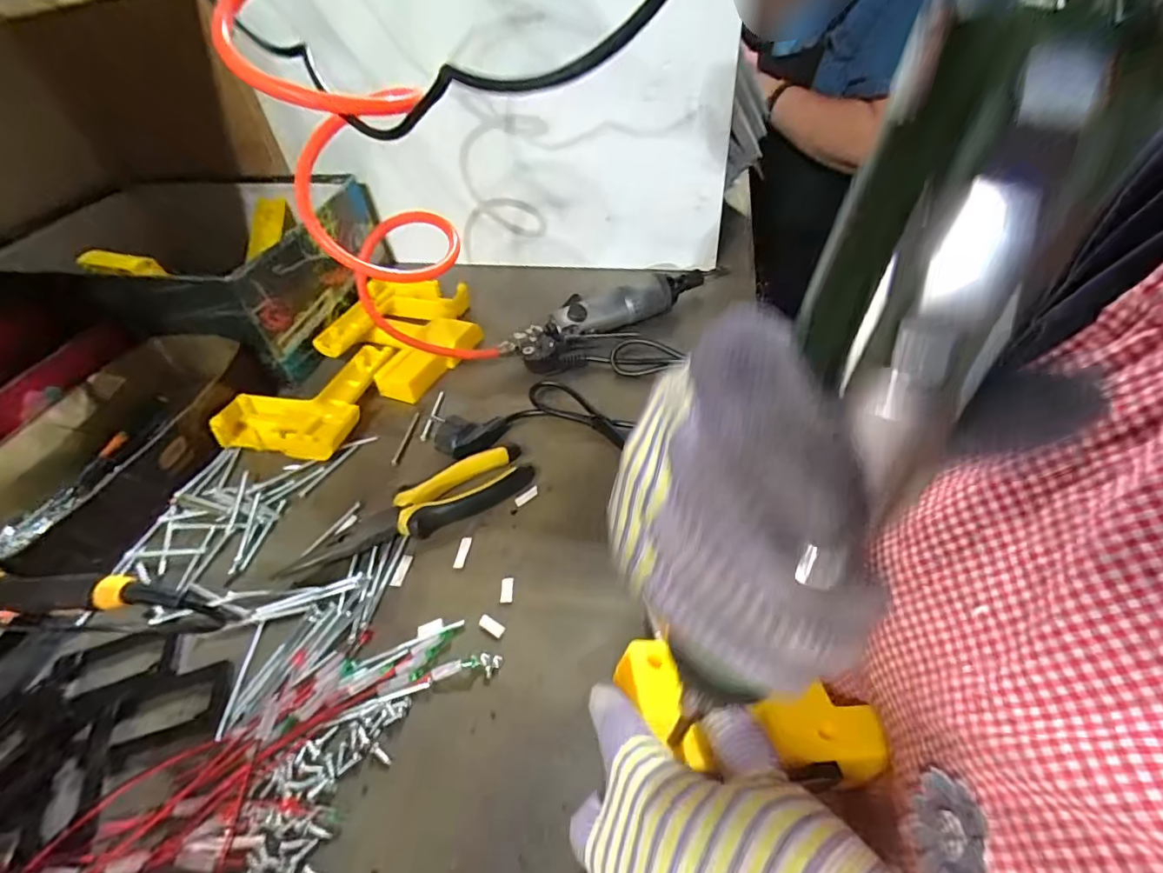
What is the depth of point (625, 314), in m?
0.540
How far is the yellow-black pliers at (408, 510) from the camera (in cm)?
40.1
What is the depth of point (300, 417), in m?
0.484
